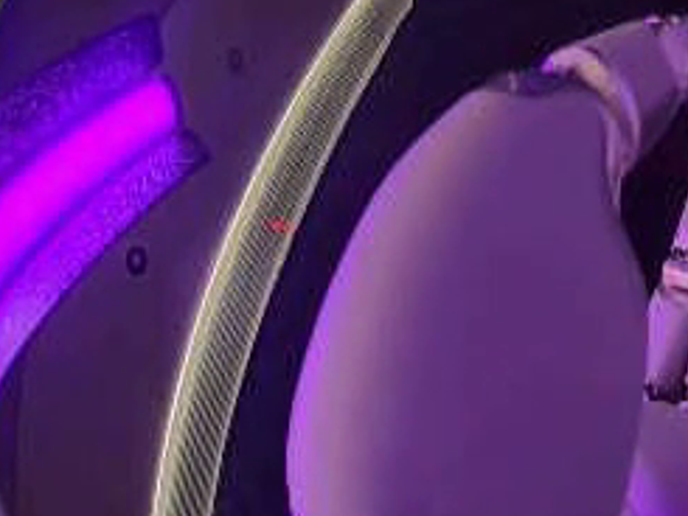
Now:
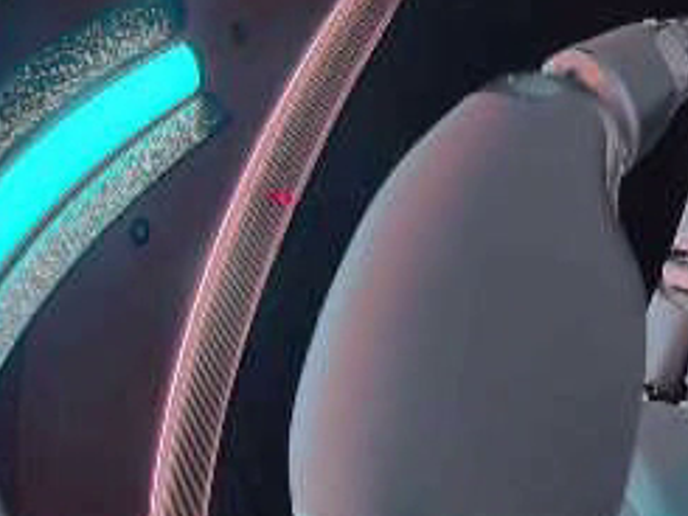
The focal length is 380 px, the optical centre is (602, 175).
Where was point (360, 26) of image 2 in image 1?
[359, 51]
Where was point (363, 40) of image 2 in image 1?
[362, 65]
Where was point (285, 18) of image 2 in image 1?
[283, 44]
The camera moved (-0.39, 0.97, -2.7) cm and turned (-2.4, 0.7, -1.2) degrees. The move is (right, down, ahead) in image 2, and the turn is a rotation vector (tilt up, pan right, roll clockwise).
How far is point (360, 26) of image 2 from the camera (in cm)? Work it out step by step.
Match in image 1: (359, 51)
Lens distortion: too large to triangulate
Depth: about 134.6 cm
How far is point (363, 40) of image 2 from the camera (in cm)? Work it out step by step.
Match in image 1: (362, 65)
Lens distortion: too large to triangulate
Depth: about 136.0 cm
